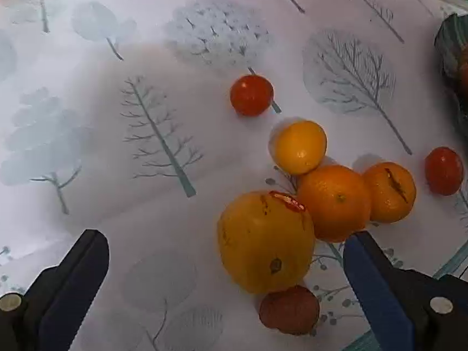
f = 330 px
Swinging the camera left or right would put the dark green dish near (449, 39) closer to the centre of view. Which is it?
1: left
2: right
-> 2
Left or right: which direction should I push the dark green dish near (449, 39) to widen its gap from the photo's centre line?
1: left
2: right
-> 2
